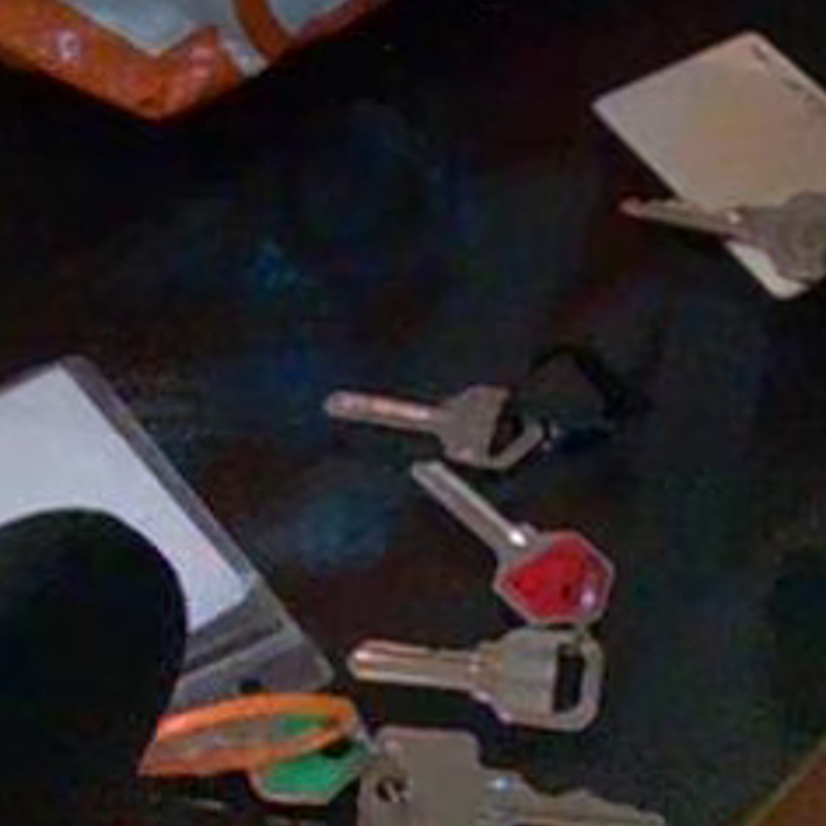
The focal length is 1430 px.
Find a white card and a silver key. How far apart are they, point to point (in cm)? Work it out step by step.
White card: at (729, 124), depth ≈ 36.8 cm
Silver key: at (435, 796), depth ≈ 25.4 cm
Gap in the image plane ≈ 16.6 cm
Depth gap = 36.8 − 25.4 = 11.4 cm
Total distance = √(gap in the image plane² + depth gap²) = √(16.6² + 11.4²) = 20.1 cm
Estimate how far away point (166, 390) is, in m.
0.316
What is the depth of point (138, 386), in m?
0.317
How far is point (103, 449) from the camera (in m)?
0.299
